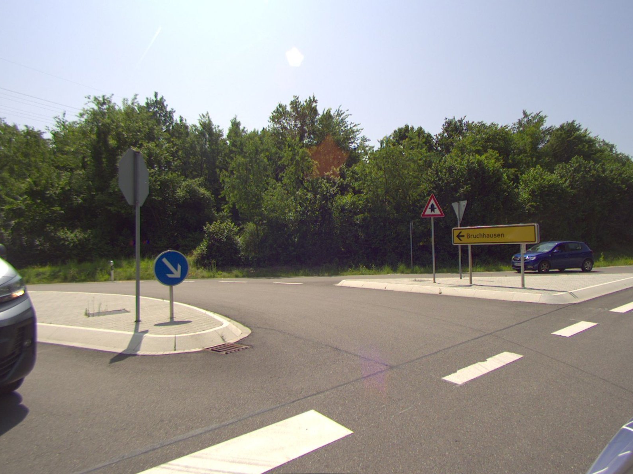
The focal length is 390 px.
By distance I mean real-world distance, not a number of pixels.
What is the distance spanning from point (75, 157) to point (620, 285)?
39.1 meters

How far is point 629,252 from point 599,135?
18.2m

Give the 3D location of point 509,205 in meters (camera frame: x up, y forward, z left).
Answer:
(2.11, 26.97, -13.35)

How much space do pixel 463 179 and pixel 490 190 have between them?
73.3 inches

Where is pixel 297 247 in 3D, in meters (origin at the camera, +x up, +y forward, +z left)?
(-0.62, 24.61, 1.21)

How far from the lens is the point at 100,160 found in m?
29.7

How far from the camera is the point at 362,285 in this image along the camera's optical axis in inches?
525

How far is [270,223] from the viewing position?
82.0ft

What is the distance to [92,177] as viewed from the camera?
32.5 meters

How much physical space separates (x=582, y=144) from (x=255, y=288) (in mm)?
43053

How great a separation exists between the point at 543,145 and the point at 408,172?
26.5m

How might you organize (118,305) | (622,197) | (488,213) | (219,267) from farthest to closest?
1. (622,197)
2. (488,213)
3. (219,267)
4. (118,305)

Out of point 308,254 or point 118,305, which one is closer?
point 118,305

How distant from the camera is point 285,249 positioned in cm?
2465

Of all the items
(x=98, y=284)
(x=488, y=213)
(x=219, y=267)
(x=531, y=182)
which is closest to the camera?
(x=98, y=284)

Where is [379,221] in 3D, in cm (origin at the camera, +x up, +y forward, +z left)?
(97, 2509, -402)

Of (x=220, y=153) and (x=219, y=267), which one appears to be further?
(x=220, y=153)

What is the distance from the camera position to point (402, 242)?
25.7m

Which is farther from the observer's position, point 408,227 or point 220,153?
point 220,153

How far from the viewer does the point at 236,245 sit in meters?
24.8

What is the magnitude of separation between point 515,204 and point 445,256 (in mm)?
6536

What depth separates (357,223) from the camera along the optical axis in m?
25.7

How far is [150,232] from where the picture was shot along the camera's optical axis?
30509mm
